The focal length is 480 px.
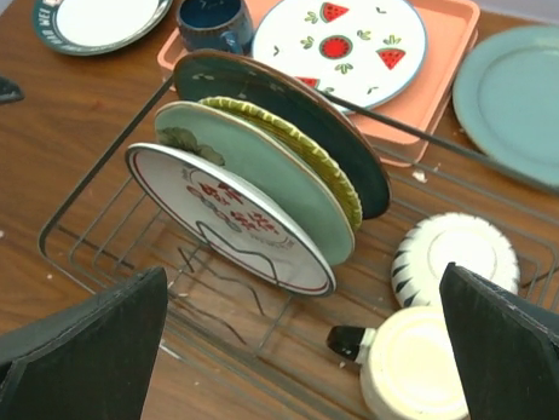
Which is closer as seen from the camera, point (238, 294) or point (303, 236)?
point (303, 236)

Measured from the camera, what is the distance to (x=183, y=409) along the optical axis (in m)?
0.436

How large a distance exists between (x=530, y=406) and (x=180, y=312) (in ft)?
1.376

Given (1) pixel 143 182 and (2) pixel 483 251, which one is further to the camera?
(1) pixel 143 182

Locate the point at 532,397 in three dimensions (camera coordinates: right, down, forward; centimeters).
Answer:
(4.8, 3.6, 8.7)

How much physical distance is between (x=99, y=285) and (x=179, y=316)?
96mm

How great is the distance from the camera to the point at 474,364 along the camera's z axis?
0.118m

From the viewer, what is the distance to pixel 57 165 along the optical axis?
22.83 inches

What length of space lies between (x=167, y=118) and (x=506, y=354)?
0.330 meters

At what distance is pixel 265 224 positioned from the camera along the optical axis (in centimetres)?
38.7

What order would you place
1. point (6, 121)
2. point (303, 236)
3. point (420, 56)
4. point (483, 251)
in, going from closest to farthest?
point (303, 236) → point (483, 251) → point (420, 56) → point (6, 121)

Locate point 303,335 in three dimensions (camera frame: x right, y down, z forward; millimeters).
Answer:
(22, 119, 446)

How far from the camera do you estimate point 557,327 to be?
91 mm

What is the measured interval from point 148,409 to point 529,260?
0.390m

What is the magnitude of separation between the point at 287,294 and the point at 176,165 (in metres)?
0.170

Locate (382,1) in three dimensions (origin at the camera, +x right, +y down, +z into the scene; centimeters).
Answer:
(12.7, -25.5, 58.0)

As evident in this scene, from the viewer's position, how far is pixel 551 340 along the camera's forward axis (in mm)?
83

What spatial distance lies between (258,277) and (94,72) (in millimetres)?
368

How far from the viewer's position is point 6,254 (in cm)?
53.6

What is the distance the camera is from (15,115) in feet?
2.047

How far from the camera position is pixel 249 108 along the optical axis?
0.351 metres

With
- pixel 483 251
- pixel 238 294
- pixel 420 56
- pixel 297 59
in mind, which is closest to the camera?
pixel 483 251

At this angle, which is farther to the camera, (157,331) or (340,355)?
(340,355)
